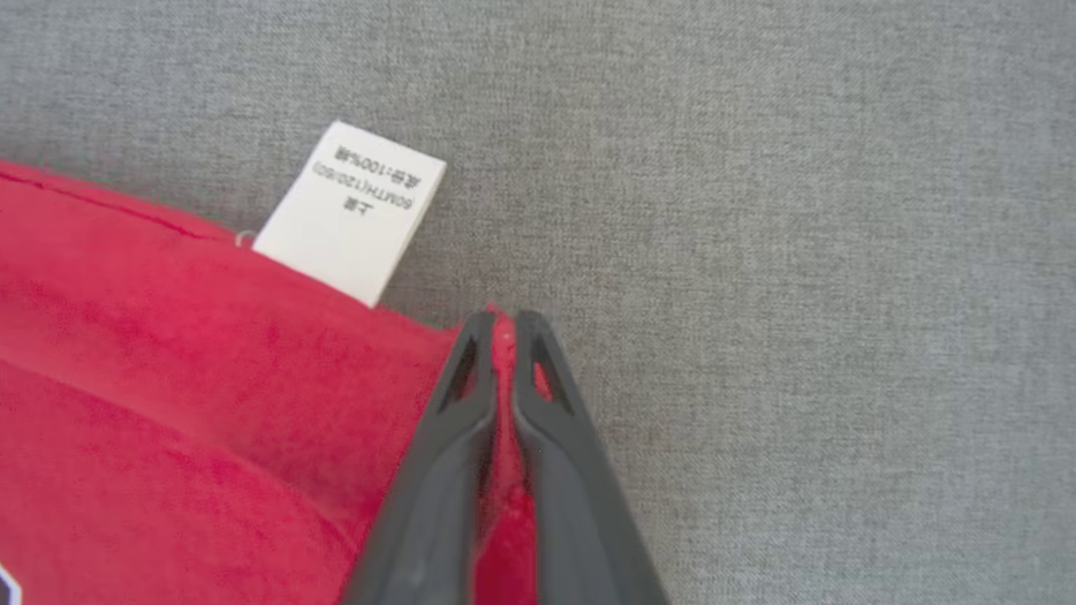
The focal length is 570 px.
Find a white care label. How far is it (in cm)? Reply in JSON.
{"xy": [347, 216], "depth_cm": 11.2}
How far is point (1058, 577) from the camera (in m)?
0.132
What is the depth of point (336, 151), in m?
0.114
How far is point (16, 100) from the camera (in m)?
0.134
